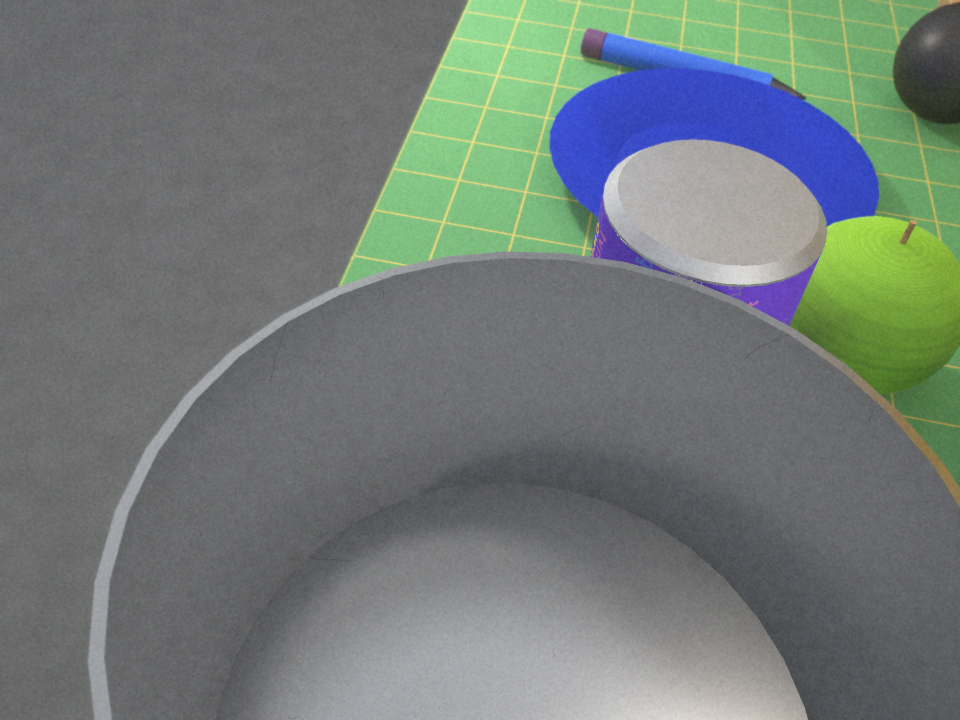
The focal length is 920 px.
In this image, the depth of the marker at (664, 58) is roughly 21.6 in.
The depth of the point at (118, 232) is 69.7 in.
In terms of distance to the camera, between the point at (956, 359) and the point at (519, 515) the larger belongs to the point at (956, 359).
